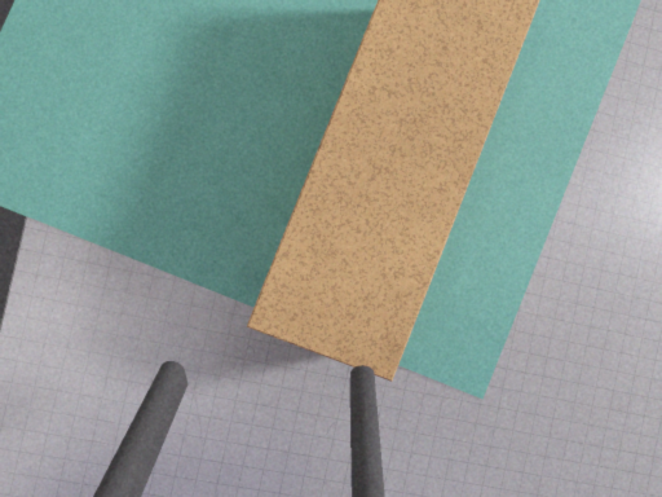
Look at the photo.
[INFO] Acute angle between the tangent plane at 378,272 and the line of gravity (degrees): 90 degrees
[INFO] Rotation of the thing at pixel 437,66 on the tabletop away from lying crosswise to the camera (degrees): 68 degrees
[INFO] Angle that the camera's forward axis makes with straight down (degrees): 6 degrees
